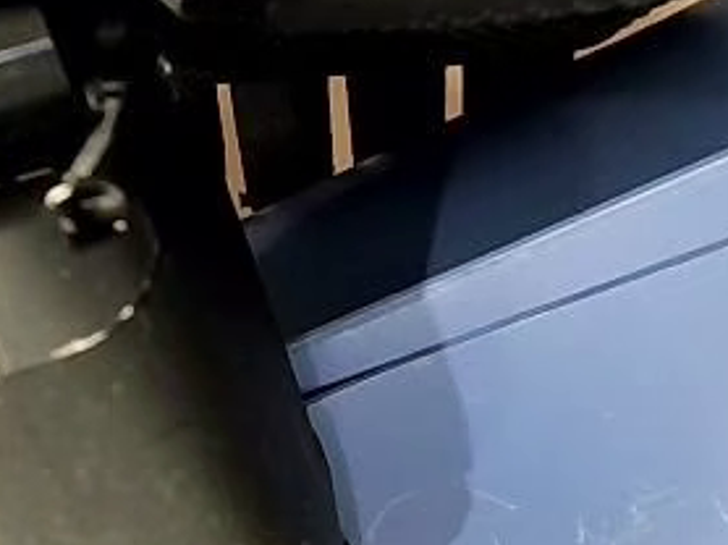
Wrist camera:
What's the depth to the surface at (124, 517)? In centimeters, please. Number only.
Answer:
6.0
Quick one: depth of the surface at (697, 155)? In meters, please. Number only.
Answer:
0.075
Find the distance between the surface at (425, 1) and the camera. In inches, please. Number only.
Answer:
2.5
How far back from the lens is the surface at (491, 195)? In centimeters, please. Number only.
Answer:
8.4
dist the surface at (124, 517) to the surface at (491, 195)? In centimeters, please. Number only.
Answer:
4.8
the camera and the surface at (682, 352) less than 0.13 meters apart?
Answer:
yes
